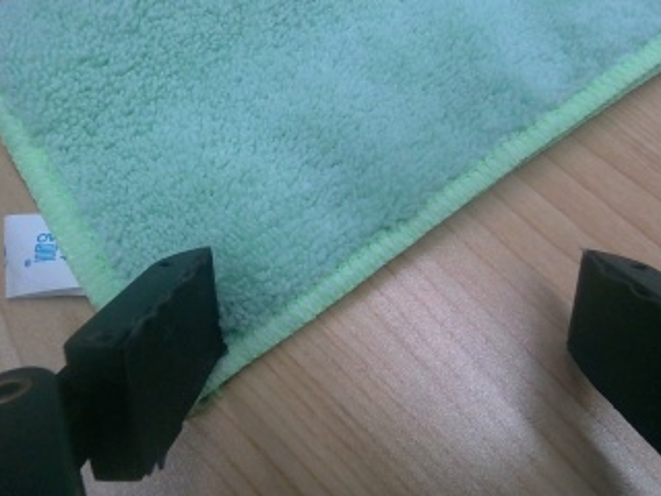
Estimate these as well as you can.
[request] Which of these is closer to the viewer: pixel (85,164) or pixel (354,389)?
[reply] pixel (354,389)
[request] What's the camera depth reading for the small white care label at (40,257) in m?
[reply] 0.117
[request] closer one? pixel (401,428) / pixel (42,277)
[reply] pixel (401,428)
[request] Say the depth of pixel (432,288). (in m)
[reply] 0.107
